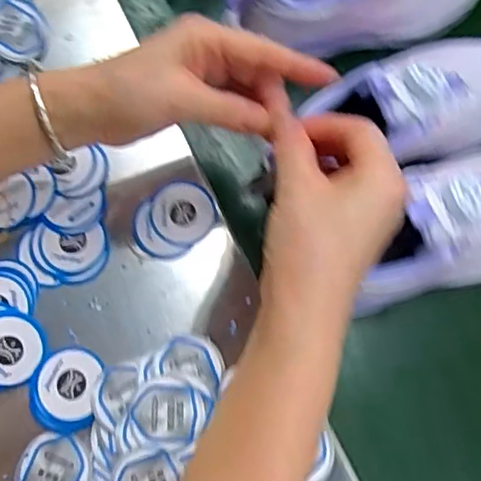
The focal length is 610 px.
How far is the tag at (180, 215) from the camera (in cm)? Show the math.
Edges: (185, 181), (185, 248)
True size ≈ 5.0 cm
Apparent size = 248 - 181 = 67 px
Distance from the camera = focal length × true size / apparent size = 610 × 5.0 / 67 = 45.5 cm
